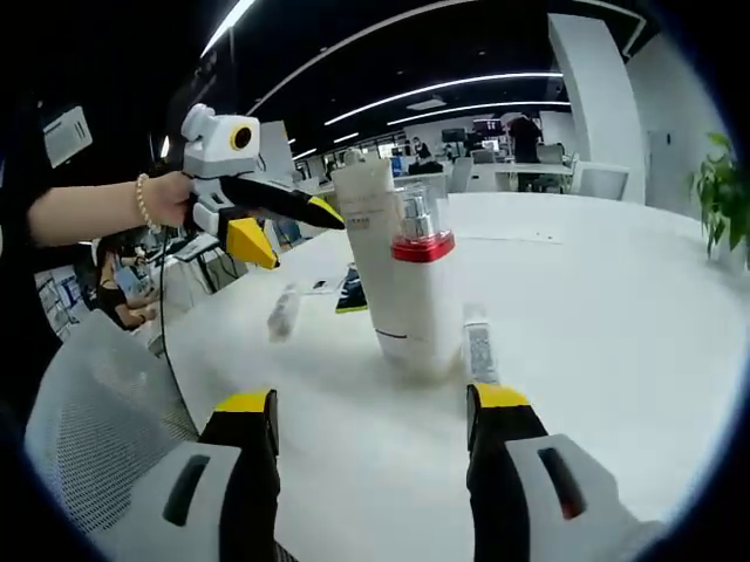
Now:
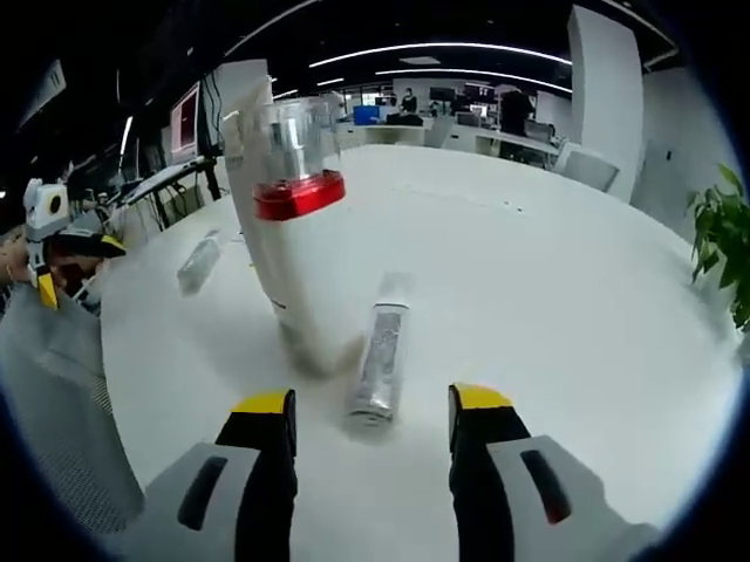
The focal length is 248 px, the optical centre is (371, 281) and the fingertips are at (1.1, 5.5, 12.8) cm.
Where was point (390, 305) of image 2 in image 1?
[477, 324]
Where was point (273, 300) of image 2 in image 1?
[386, 333]
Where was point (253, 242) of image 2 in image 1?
[376, 286]
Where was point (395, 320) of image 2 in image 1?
[484, 333]
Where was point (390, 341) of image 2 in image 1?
[486, 348]
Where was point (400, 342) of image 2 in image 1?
[493, 348]
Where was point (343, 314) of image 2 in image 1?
[453, 331]
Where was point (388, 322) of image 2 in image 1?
[480, 336]
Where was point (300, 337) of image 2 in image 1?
[407, 362]
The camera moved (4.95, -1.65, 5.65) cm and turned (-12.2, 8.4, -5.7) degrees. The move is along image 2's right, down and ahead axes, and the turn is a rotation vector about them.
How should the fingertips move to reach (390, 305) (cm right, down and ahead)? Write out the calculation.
In image 1: (477, 324)
Lens distortion: too large to triangulate
Estimated depth ≈ 18.1 cm
Right of the camera = (x - centre x) * depth / focal length = (390 - 371) * 18.1 / 248 = 1.4 cm
Down from the camera = (y - centre y) * depth / focal length = (305 - 281) * 18.1 / 248 = 1.8 cm
Offset = (right, down, depth) - fingertips = (1.4, 1.8, 18.1) - (1.1, 5.5, 12.8) = (0.3, -3.7, 5.3) cm
Would closing now pinch that exact spot? no
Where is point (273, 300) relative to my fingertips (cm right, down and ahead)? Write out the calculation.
In image 1: (386, 333)
Lens distortion: too large to triangulate
Estimated depth ≈ 17.9 cm
Right of the camera ≈ -7.5 cm
Down from the camera ≈ 1.4 cm
Offset = (right, down, depth) - fingertips = (-7.5, 1.4, 17.9) - (1.1, 5.5, 12.8) = (-8.6, -4.1, 5.1) cm
Would closing now pinch that exact spot? no
